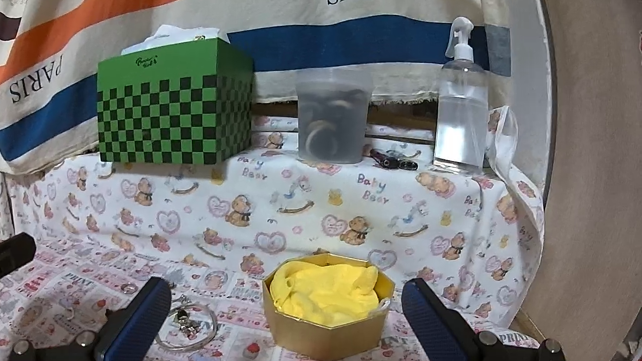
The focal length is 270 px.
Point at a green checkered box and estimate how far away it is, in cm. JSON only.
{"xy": [174, 105], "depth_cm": 25.4}
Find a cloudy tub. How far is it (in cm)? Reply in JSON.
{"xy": [332, 118], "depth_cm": 28.0}
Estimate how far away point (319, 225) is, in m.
0.300
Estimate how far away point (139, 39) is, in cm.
32.0
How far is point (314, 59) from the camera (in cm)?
34.3
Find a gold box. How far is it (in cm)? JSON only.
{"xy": [330, 332], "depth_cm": 18.7}
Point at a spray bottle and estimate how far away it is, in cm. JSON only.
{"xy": [461, 105], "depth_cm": 27.7}
